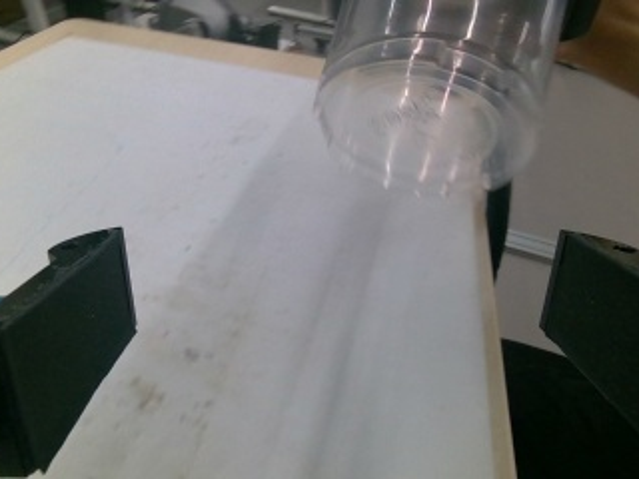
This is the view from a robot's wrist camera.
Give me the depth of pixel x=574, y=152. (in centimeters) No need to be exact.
179 cm.
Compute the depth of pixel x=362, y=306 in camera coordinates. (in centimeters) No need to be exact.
28 cm.
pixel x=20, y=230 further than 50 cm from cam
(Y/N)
N.
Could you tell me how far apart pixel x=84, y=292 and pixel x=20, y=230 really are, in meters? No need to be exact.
0.27 m.
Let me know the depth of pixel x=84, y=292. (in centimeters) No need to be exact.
7 cm.
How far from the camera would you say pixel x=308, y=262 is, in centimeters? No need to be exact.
30 cm.
